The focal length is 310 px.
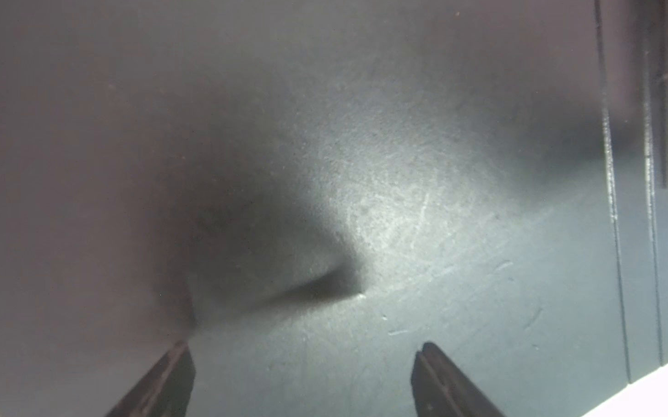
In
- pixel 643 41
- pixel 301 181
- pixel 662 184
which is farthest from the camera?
pixel 662 184

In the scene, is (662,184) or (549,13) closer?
(549,13)

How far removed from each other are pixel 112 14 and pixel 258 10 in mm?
36

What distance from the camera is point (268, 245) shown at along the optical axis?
0.331ft

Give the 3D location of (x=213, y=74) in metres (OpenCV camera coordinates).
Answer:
(-0.033, -0.035, 0.080)

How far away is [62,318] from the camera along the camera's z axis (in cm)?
8.8

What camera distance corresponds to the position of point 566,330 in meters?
0.161

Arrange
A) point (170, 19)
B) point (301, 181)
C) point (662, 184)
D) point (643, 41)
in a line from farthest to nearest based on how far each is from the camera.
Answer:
1. point (662, 184)
2. point (643, 41)
3. point (301, 181)
4. point (170, 19)

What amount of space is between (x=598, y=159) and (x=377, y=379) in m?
0.121

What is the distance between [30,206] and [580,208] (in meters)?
0.193

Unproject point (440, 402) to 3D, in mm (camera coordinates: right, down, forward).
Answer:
(26, 45, 84)

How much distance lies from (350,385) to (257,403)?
37mm

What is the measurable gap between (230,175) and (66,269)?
5.4cm

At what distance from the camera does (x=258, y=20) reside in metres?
0.079

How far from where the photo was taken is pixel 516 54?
0.106m

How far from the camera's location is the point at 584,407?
0.608 ft

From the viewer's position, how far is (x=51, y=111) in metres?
0.071

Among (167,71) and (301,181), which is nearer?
(167,71)

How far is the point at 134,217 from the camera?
0.280 ft

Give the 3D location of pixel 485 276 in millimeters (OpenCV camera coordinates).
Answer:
(60, 25, 134)

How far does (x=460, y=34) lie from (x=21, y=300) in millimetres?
152

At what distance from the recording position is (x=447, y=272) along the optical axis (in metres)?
0.127

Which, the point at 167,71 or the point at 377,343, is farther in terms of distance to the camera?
the point at 377,343
